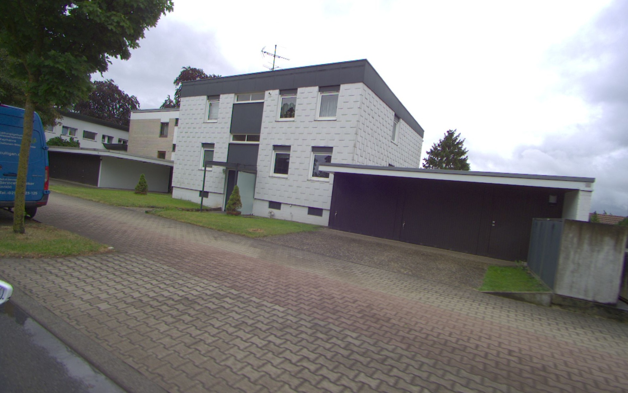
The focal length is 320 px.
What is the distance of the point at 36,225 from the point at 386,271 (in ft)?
27.8

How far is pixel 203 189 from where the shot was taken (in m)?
17.0

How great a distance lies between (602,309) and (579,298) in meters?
0.32

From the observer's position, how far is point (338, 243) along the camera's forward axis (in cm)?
979

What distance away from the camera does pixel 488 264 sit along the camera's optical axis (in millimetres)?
8928

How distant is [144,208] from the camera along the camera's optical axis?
14.5 meters

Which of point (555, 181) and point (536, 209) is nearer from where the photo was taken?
point (555, 181)

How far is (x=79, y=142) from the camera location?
143 ft

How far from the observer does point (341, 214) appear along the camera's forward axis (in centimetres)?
1265

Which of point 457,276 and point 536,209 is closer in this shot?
point 457,276

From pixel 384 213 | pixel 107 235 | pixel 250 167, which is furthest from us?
pixel 250 167

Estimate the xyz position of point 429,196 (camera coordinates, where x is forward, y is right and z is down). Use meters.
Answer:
(10.95, 3.88, -0.27)

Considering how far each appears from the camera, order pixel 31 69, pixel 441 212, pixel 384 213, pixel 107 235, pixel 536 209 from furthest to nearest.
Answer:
pixel 384 213, pixel 441 212, pixel 536 209, pixel 107 235, pixel 31 69

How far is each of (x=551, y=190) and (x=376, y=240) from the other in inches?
203

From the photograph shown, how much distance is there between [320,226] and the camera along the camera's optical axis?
45.6 ft

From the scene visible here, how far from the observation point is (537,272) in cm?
712

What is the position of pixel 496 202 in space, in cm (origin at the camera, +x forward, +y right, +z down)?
(993, 556, -7)

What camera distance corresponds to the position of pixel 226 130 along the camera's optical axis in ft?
60.2

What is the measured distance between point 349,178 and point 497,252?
5.55 metres

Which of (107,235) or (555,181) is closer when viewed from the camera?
(107,235)

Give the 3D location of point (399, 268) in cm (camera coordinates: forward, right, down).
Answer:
(732, 190, 137)

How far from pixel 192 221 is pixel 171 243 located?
3546 millimetres

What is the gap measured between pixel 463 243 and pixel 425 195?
1.92 meters
